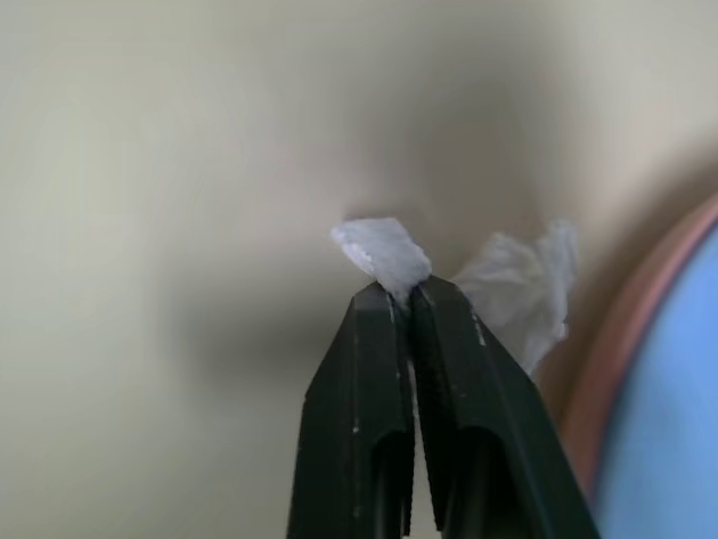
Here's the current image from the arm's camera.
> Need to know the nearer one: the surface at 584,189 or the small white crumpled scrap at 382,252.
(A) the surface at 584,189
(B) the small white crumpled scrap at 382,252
B
